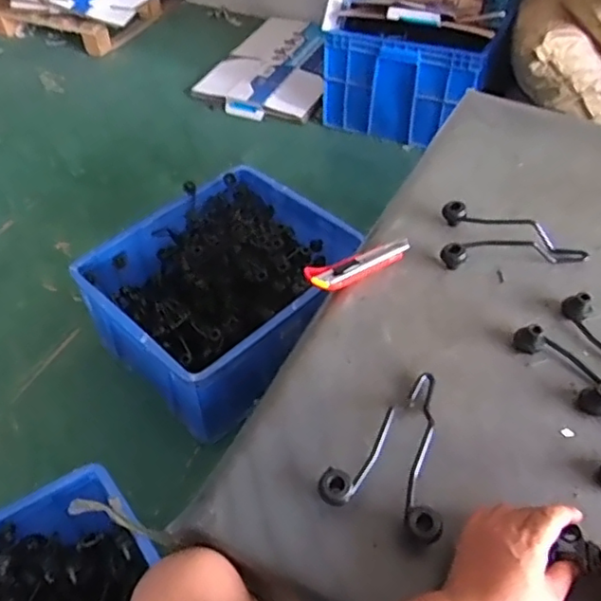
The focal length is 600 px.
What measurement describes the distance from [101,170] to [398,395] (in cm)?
178.7

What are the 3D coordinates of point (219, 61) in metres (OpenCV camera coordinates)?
(-0.348, -1.025, 2.585)

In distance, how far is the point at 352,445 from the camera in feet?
2.13

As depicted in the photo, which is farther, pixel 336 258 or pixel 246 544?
pixel 336 258

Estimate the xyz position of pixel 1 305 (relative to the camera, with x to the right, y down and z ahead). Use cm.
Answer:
(-87.1, 1.5, 172.0)

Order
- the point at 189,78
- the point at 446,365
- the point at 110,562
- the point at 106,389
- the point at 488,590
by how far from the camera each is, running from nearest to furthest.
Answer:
the point at 488,590, the point at 446,365, the point at 110,562, the point at 106,389, the point at 189,78

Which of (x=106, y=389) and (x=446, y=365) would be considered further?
(x=106, y=389)

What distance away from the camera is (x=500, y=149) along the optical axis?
997mm

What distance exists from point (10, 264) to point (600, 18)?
1900 mm

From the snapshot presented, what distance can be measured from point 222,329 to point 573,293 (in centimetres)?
81.3

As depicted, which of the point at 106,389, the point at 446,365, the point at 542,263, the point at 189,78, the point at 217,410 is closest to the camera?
the point at 446,365

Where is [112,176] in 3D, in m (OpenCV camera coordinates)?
(-0.668, -0.439, 2.120)

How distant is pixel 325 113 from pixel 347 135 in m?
0.12

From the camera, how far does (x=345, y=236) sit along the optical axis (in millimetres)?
1535

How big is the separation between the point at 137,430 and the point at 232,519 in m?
0.95

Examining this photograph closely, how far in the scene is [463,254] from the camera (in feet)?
2.64

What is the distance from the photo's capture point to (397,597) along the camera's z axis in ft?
1.80

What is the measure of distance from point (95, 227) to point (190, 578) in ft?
5.25

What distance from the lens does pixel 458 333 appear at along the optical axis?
767 millimetres

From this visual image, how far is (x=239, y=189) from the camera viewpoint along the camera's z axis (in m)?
1.67

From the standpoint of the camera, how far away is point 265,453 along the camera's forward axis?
628 mm

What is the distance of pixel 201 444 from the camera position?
4.834 feet

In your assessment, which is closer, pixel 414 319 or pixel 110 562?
pixel 414 319
